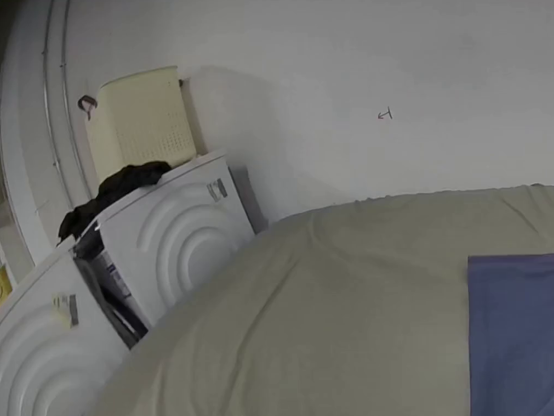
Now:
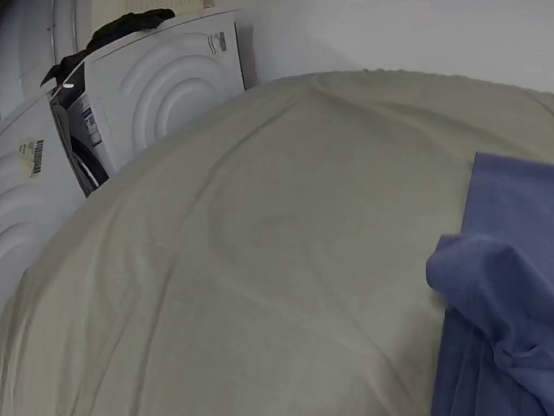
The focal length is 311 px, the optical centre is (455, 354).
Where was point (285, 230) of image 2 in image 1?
[320, 409]
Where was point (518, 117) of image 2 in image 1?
[494, 236]
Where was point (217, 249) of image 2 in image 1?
out of view
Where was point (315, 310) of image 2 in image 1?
out of view
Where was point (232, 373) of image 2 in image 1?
out of view
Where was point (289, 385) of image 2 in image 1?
out of view
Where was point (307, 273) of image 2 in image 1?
out of view
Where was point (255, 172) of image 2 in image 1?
[283, 345]
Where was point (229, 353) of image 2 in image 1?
out of view
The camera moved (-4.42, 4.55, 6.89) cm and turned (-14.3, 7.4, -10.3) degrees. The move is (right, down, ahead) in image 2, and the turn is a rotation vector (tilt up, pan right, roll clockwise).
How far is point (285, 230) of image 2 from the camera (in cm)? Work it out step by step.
Same point in image 1: (320, 409)
Lens distortion: too large to triangulate
Estimated depth ≈ 18.8 cm
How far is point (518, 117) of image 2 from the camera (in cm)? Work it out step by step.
Same point in image 1: (494, 236)
Lens distortion: too large to triangulate
Estimated depth ≈ 36.9 cm
